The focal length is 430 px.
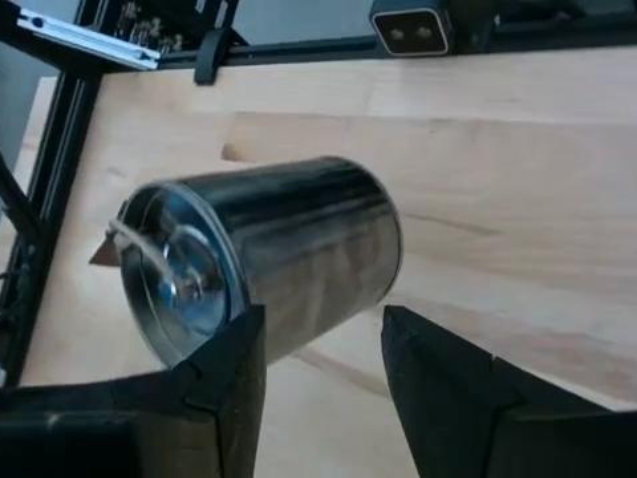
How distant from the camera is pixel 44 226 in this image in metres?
0.509

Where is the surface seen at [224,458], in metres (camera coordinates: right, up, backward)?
(-0.014, -0.033, -0.063)

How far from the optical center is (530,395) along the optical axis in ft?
0.211

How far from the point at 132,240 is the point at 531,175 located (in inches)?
8.72

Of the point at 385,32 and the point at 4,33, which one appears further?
the point at 4,33

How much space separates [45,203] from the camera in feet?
1.707

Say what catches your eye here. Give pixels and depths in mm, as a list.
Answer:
- holder (266, 267): 131 mm

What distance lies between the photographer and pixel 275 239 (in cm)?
13.6

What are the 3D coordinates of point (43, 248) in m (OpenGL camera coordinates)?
(-0.345, -0.012, -0.508)

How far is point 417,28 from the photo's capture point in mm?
272

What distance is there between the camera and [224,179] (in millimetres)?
146

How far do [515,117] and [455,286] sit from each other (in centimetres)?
10.7

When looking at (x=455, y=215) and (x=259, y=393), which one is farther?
(x=455, y=215)

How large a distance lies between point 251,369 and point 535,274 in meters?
0.214

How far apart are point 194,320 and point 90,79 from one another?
1.677 feet

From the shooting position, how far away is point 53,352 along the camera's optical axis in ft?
1.578

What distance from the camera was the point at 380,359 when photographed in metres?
0.284

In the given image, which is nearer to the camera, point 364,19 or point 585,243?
point 585,243
